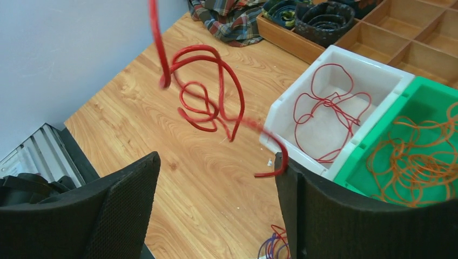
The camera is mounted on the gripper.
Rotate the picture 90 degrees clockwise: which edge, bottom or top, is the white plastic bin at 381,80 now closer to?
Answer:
Bottom
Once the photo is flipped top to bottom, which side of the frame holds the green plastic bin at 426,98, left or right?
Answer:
Right
